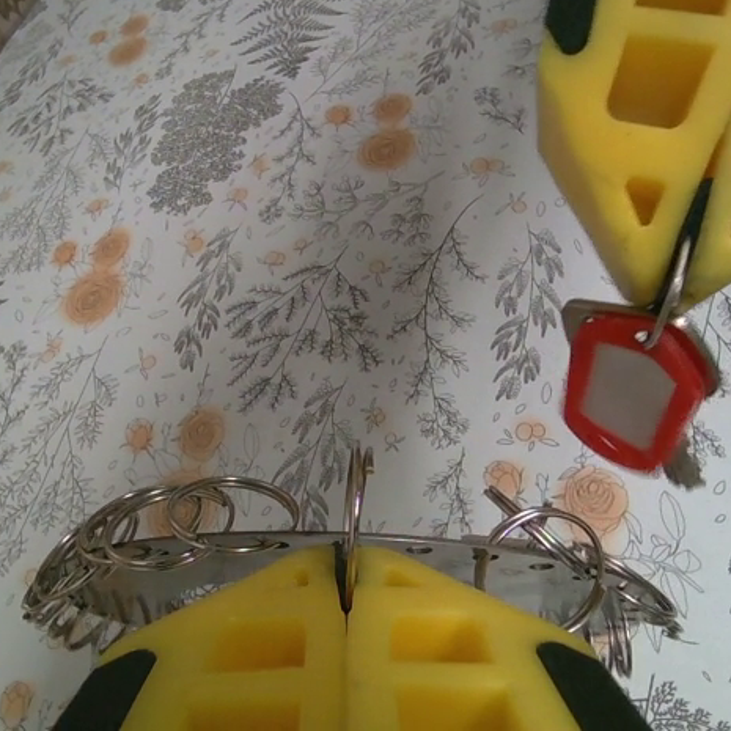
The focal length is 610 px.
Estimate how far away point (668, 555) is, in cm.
24.9
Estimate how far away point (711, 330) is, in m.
0.29
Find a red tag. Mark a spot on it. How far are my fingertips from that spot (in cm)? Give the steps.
Where the fingertips would meet: at (345, 578), depth ≈ 9.4 cm
Red tag: at (634, 396), depth ≈ 9.5 cm
Ahead = object depth - fingertip depth = 9.5 - 9.4 = 0.1 cm
Right of the fingertips ≈ 4.5 cm
Down from the fingertips ≈ -2.8 cm
Total distance = √(ahead² + right² + down²) = √(0.1² + 4.5² + (-2.8)²) = 5.3 cm
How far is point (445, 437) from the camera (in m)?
0.30
